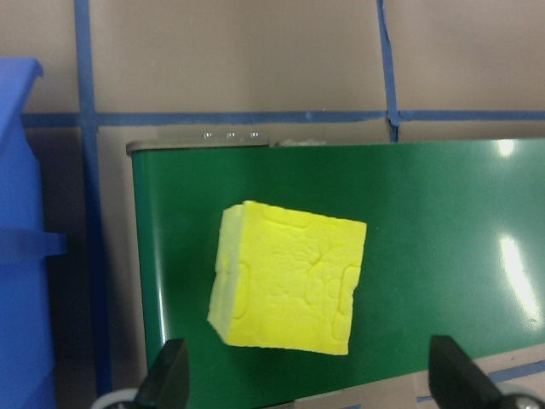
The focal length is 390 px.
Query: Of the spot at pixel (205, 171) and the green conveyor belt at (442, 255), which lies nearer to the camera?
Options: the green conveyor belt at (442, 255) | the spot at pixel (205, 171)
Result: the spot at pixel (205, 171)
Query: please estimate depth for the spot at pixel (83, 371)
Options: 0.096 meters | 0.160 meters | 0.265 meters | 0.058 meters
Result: 0.265 meters
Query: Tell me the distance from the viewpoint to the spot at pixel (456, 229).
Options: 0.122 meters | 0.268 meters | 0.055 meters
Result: 0.268 meters
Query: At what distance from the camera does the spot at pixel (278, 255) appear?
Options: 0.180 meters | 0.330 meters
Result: 0.180 meters
